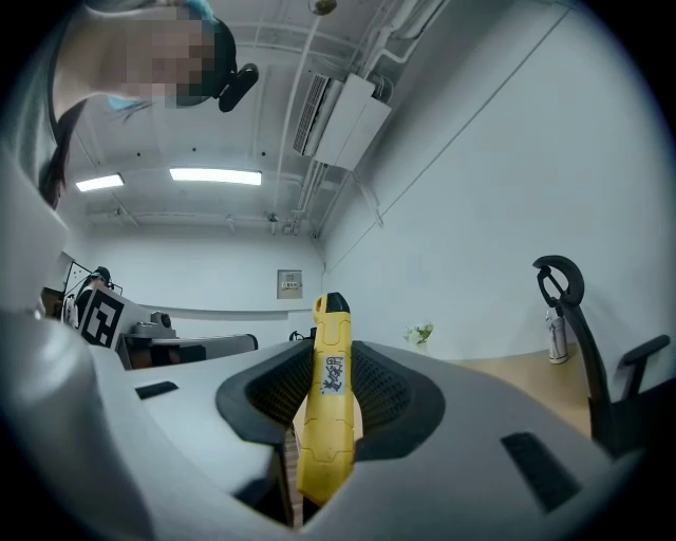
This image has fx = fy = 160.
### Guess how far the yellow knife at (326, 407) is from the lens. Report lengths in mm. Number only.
81

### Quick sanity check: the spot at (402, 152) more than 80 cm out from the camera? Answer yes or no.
yes

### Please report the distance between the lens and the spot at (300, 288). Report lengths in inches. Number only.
116.5

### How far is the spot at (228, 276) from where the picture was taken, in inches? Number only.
99.9

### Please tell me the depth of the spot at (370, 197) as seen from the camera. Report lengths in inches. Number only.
71.0

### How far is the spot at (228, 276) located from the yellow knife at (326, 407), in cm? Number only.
309.6

